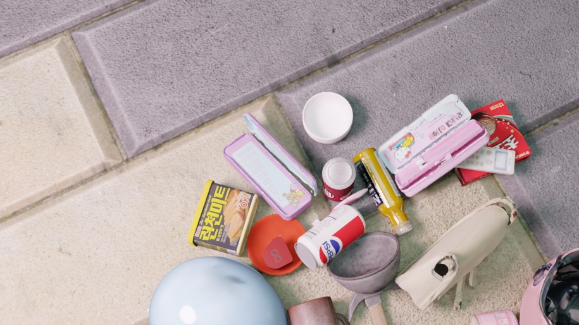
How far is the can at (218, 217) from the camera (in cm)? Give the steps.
Endpoints: (233, 188), (214, 249)
True size ≈ 12.7 cm
Apparent size = √((233 - 214)² + (249 - 188)²) = 64 px
Focal length ≈ 580 px
Depth = focal length × true size / apparent size = 580 × 12.7 / 64 = 115.1 cm
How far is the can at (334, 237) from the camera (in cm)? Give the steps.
Endpoints: (299, 259), (359, 212)
True size ≈ 14.6 cm
Apparent size = √((359 - 299)² + (259 - 212)²) = 76 px
Depth = focal length × true size / apparent size = 580 × 14.6 / 76 = 111.4 cm
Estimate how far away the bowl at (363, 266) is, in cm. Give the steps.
Endpoints: (326, 264), (399, 264)
True size ≈ 13.9 cm
Apparent size = 399 - 326 = 73 px
Depth = focal length × true size / apparent size = 580 × 13.9 / 73 = 110.4 cm
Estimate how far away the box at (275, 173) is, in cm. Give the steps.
Endpoints: (237, 138), (307, 207)
True size ≈ 19.4 cm
Apparent size = √((307 - 237)² + (207 - 138)²) = 98 px
Depth = focal length × true size / apparent size = 580 × 19.4 / 98 = 114.8 cm
